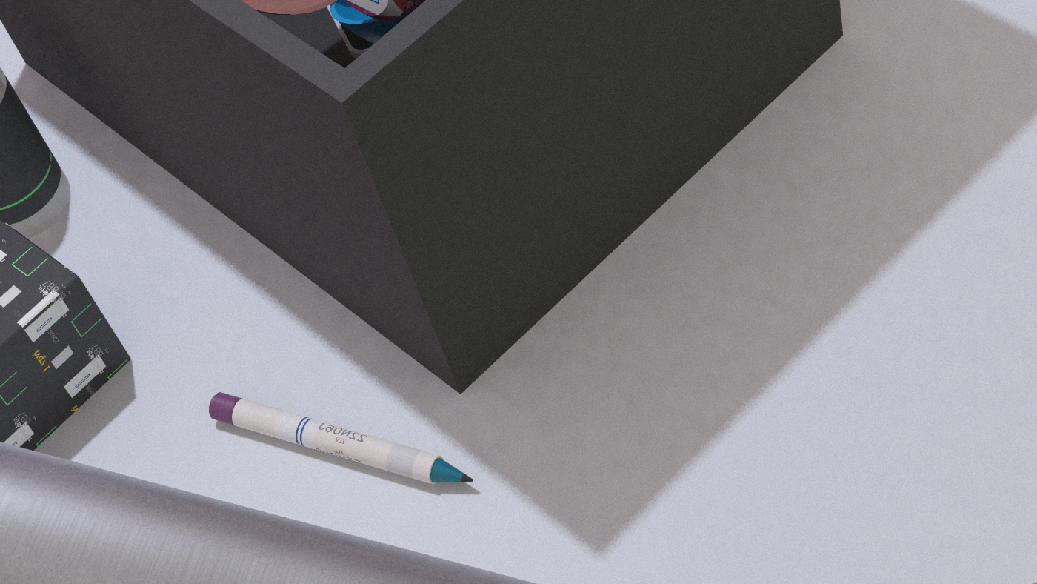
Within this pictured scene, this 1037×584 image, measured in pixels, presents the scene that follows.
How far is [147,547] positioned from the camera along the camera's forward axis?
443 mm

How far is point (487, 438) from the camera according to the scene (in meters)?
0.95

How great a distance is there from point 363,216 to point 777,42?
10.48 inches

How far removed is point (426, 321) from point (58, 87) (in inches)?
14.27

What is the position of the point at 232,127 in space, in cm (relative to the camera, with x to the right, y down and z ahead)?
(-14.1, -8.1, 93.9)

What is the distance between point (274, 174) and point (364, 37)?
0.317 ft

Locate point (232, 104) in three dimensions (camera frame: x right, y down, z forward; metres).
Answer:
(-0.137, -0.089, 0.913)

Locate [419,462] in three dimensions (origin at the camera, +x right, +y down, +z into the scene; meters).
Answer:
(-0.048, 0.083, 0.928)

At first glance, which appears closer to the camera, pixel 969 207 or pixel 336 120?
pixel 336 120

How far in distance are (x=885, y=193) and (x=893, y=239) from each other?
30mm

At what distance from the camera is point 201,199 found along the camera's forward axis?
1082 mm

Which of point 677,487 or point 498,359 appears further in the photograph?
point 498,359

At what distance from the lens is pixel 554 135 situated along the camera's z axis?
912 millimetres

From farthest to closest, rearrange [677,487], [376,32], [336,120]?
[376,32] > [677,487] > [336,120]

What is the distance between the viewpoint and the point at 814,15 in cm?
102.6

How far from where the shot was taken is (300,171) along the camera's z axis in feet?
2.97

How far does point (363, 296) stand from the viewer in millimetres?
974

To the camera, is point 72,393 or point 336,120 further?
point 72,393

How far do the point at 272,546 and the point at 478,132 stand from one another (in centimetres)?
44.3

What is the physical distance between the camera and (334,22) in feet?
3.75

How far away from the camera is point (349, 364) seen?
3.251ft

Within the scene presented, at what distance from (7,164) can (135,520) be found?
64.3 centimetres

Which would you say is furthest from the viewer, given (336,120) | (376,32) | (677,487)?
(376,32)
